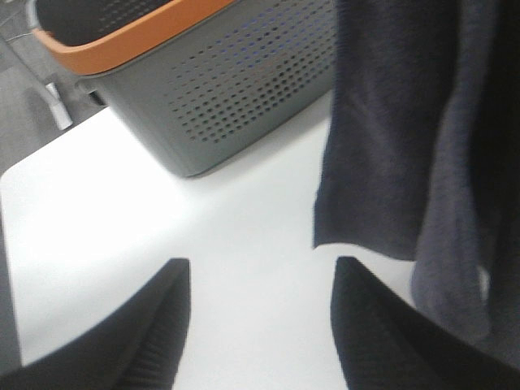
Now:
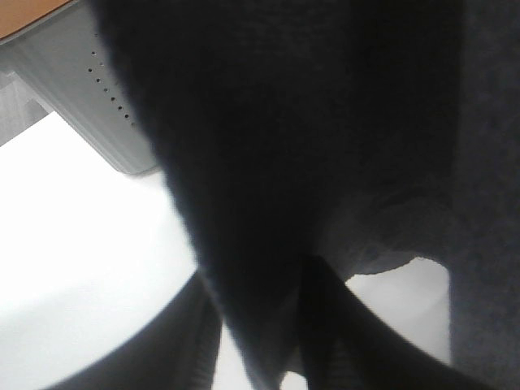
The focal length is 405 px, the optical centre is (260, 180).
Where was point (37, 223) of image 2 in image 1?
[103, 215]
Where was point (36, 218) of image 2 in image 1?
[100, 210]
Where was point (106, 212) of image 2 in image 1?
[165, 208]
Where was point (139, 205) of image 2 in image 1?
[195, 204]
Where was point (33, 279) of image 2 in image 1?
[107, 261]
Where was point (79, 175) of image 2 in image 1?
[135, 175]
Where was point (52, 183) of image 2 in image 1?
[111, 180]
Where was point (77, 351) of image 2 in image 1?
hidden
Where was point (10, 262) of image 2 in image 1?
[83, 247]
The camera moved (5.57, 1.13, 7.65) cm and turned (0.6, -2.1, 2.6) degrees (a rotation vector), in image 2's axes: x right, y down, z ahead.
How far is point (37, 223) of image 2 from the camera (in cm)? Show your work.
Match in image 1: (103, 215)
Lens distortion: small
With the camera's turn undone = (103, 215) rotated by (-0.6, 2.1, -2.6) degrees = (121, 225)
Shift in x = 121 - 37 = 84 px
Pixels from centre = 121 - 260 = -139 px
Depth = (focal length * move right - pixels from centre * move ahead) / shift = (405 * 5.57 - (-139) * 7.65) / 84 = (2255.85 - (-1063.35)) / 84 = 3319.2 / 84 = 39.5 cm
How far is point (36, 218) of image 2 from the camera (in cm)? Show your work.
Match in image 1: (100, 210)
Lens distortion: small
With the camera's turn undone = (100, 210) rotated by (-0.6, 2.1, -2.6) degrees = (118, 221)
Shift in x = 118 - 36 = 82 px
Pixels from centre = 118 - 260 = -142 px
Depth = (focal length * move right - pixels from centre * move ahead) / shift = (405 * 5.57 - (-142) * 7.65) / 82 = (2255.85 - (-1086.3)) / 82 = 3342.15 / 82 = 40.8 cm
